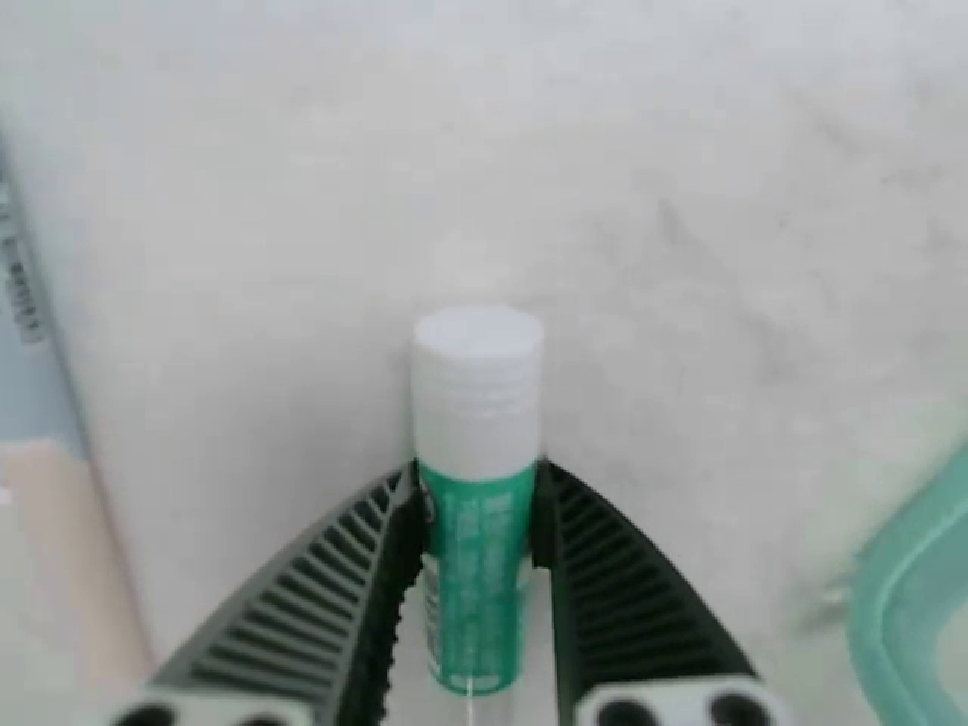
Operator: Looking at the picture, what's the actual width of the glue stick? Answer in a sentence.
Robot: My estimate is 18 mm.
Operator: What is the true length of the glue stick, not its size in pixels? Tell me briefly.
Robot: About 73 mm, I think.
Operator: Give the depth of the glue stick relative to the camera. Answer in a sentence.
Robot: Its depth is about 110 mm.
